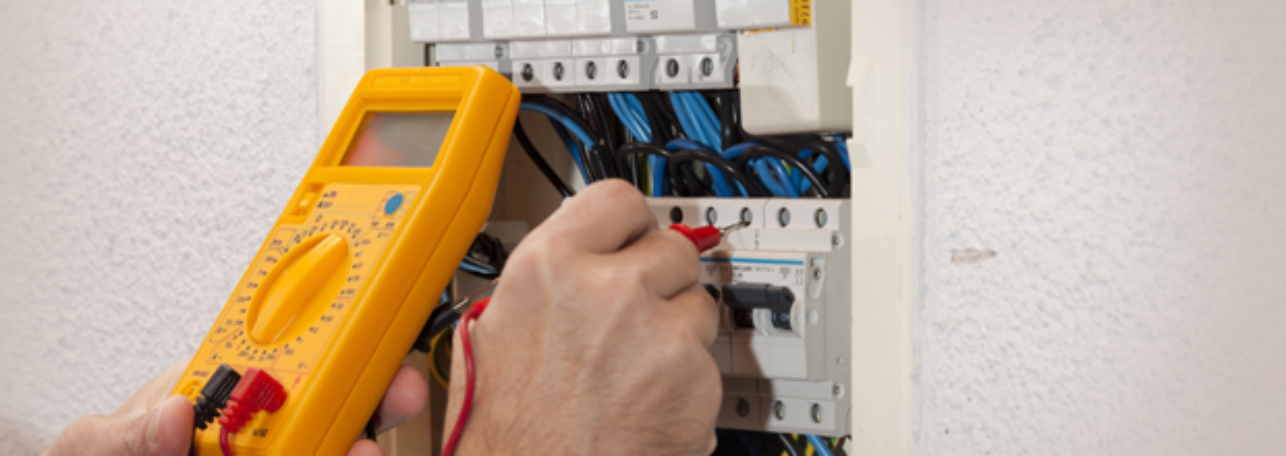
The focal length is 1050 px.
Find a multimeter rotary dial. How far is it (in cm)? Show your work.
Pixel: (297, 289)
Opposite edges: (254, 340), (343, 239)
Apparent size = sqrt((343 - 254)^2 + (340 - 239)^2) = 135 px
Real size: about 5.0 cm
Distance = focal length * real size / apparent size = 1050 * 5.0 / 135 = 38.9 cm
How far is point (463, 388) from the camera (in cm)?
37.9
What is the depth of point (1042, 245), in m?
0.37
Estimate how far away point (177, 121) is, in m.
0.53
